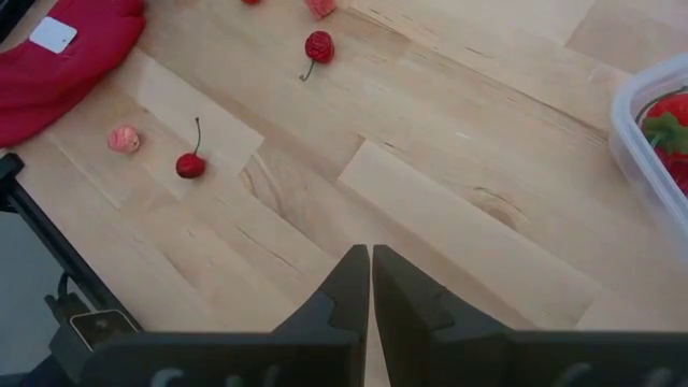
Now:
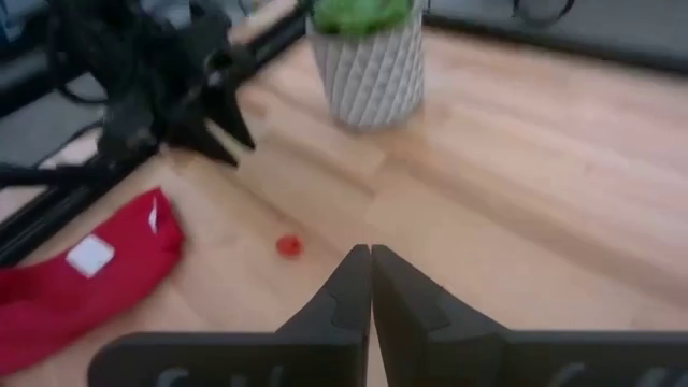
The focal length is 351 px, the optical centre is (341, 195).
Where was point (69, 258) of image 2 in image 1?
[32, 41]
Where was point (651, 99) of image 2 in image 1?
out of view
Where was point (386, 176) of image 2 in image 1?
out of view
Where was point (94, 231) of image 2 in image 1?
[50, 13]
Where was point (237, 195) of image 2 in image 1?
out of view
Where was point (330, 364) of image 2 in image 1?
on the gripper
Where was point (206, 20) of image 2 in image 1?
moved
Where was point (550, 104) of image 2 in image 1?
out of view
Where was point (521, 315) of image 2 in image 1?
[484, 20]
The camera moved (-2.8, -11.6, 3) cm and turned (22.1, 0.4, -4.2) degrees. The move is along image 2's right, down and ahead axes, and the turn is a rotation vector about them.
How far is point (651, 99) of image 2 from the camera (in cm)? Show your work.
In image 1: out of view, so can't triangulate
Estimated depth ≈ 38.7 cm
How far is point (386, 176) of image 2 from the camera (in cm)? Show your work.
In image 1: out of view, so can't triangulate
Estimated depth ≈ 40.4 cm
